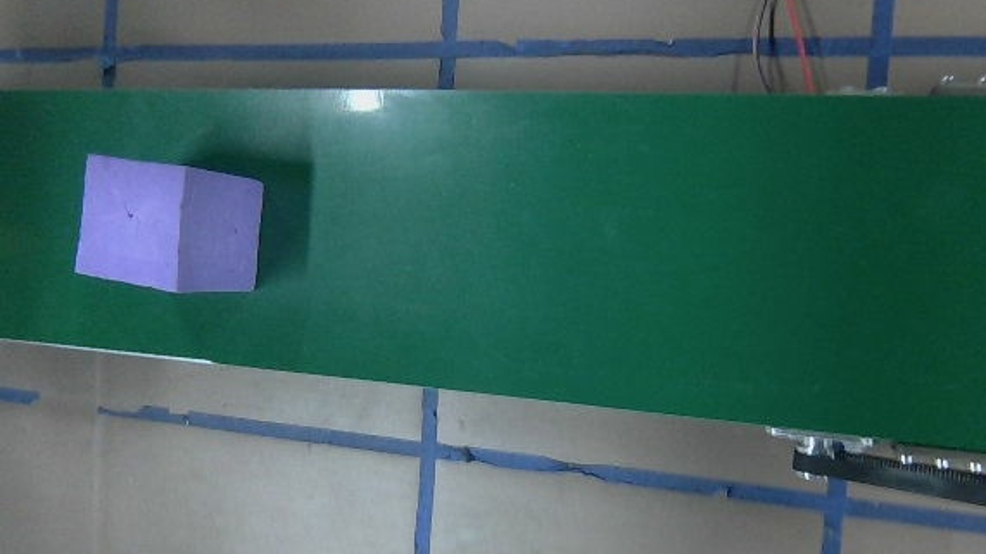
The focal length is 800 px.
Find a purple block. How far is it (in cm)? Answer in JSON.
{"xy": [163, 226], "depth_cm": 38.4}
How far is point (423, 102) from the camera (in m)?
0.399
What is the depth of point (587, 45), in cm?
45.0
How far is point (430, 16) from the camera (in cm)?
47.4
